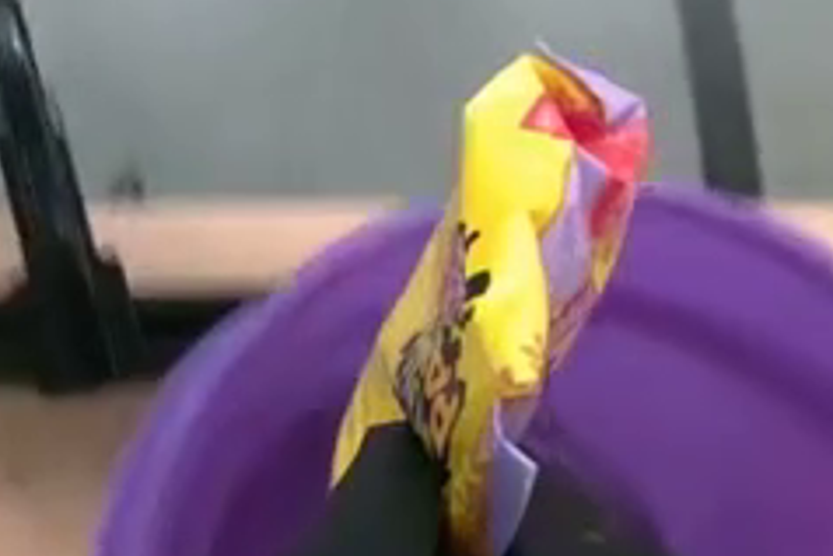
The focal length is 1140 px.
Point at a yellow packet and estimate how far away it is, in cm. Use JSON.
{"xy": [516, 264], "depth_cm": 8.8}
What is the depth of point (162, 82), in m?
1.20
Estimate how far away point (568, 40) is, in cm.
131.4
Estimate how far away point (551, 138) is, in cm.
9.5
